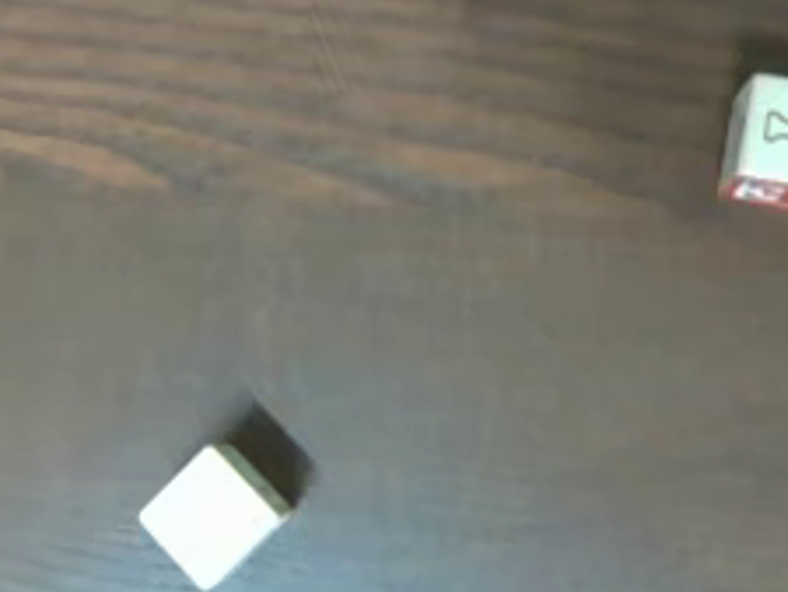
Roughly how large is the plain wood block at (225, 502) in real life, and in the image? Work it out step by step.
Physical span ≈ 3.5 cm
Edge pixels: (172, 556), (259, 469)
Span in pixels = sqrt((259 - 172)^2 + (556 - 469)^2) = 123 px
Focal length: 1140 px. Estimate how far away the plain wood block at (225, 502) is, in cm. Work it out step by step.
Distance = focal length * physical span / span in pixels = 1140 * 3.5 / 123 = 32.4 cm
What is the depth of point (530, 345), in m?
0.35
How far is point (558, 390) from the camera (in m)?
0.35
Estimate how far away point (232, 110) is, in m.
0.38
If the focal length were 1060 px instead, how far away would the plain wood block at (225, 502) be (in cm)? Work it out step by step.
Distance = focal length * physical span / span in pixels = 1060 * 3.5 / 123 = 30.2 cm
